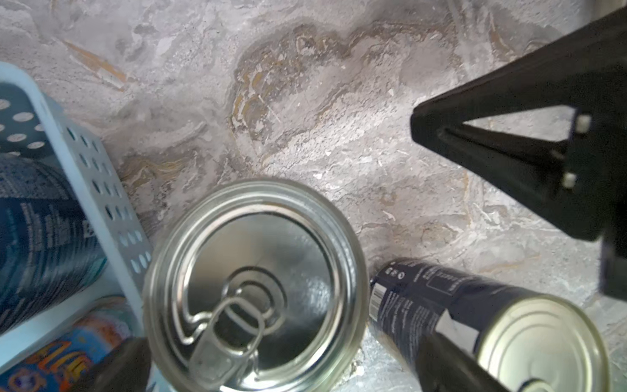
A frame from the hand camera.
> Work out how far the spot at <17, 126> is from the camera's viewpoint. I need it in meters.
0.135 meters
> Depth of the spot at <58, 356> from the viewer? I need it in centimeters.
11.7 centimeters
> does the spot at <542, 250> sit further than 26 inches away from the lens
No
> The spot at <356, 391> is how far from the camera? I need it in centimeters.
23.3 centimeters
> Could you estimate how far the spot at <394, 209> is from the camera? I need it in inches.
9.6 inches
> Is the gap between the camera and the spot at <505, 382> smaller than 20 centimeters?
Yes
